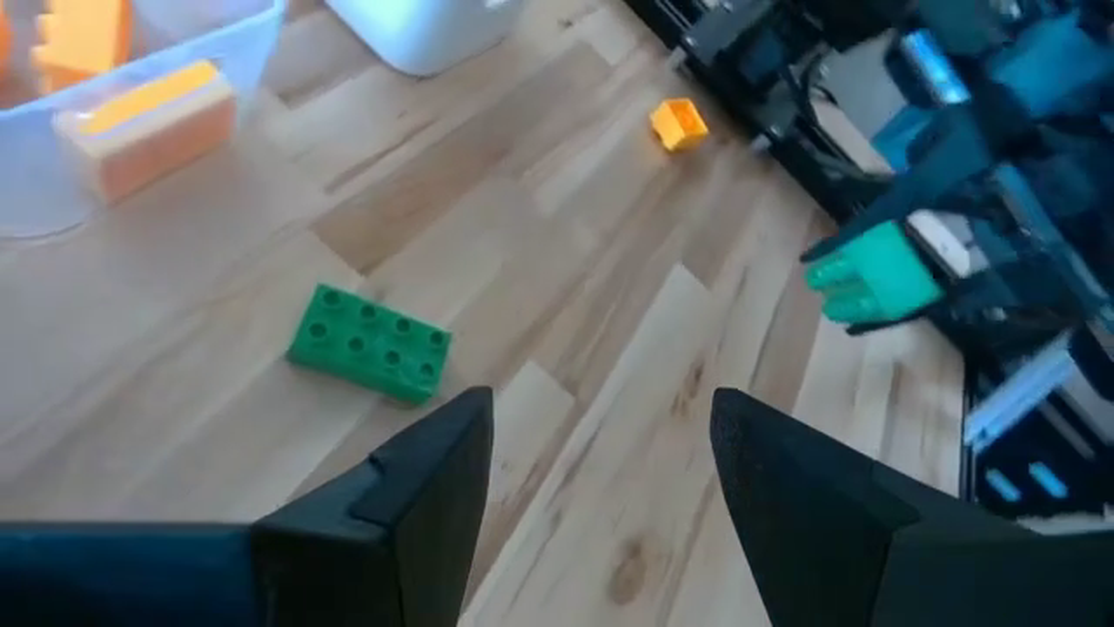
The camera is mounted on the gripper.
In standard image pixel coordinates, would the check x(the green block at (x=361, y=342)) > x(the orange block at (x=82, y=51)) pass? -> yes
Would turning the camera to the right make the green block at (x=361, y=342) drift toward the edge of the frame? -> yes
